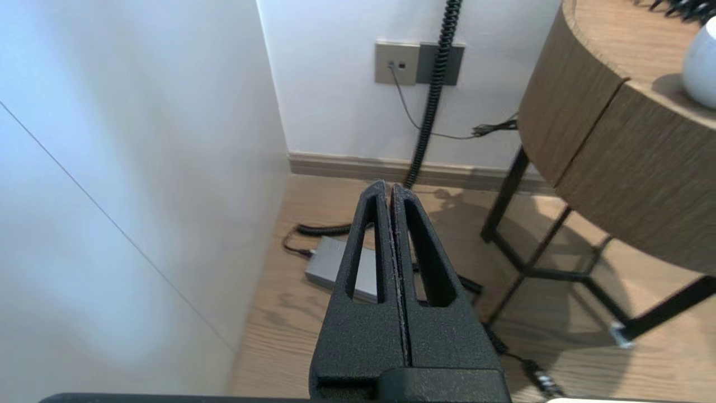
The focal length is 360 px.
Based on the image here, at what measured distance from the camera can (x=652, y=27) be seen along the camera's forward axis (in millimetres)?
453

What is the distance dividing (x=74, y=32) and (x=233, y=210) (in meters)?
0.438

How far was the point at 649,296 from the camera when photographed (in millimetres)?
912

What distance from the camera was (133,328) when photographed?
47.9 centimetres

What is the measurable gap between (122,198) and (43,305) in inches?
5.51

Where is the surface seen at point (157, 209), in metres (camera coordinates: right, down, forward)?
(-0.283, 0.009, 0.509)

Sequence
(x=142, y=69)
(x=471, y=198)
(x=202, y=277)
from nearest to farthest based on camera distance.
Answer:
(x=142, y=69)
(x=202, y=277)
(x=471, y=198)

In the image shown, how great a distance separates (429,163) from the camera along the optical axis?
112.1 cm

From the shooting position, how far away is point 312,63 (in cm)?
89.6

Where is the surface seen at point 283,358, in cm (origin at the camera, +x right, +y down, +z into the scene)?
(-17.0, 34.7, 81.1)

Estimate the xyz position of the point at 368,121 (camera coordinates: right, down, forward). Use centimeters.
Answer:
(2.5, -22.7, 101.5)

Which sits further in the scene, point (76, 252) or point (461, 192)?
point (461, 192)

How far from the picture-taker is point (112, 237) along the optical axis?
43.0cm

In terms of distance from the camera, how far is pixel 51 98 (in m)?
0.339

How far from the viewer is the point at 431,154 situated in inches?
43.13

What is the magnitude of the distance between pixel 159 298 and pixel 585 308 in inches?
37.60

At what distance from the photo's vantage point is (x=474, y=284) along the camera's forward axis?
2.981ft

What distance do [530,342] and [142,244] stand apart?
0.842 meters

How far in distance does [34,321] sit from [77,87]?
23.1 cm

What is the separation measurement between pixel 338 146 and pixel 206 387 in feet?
2.303

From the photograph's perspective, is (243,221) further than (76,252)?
Yes

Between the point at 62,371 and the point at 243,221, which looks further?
the point at 243,221

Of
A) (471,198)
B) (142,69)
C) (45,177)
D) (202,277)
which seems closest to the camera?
(45,177)
